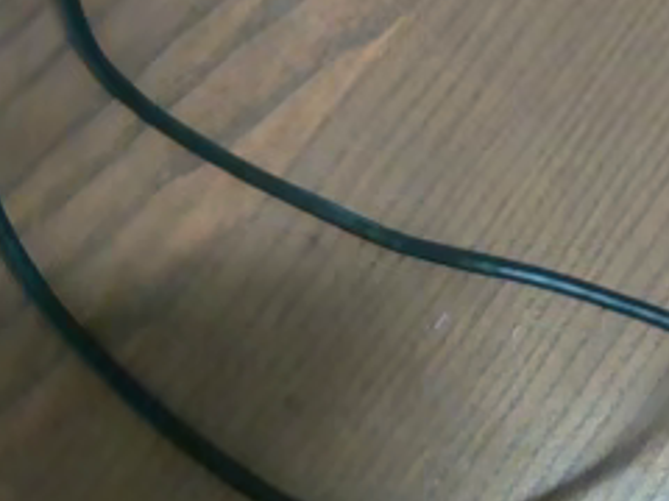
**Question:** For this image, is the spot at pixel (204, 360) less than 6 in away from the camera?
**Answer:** No

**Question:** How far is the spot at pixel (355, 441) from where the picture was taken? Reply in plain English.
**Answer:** From the lens, the spot at pixel (355, 441) is about 8.2 in away.

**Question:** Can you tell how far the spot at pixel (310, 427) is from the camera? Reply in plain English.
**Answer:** From where the picture was taken, the spot at pixel (310, 427) is about 8.3 in away.

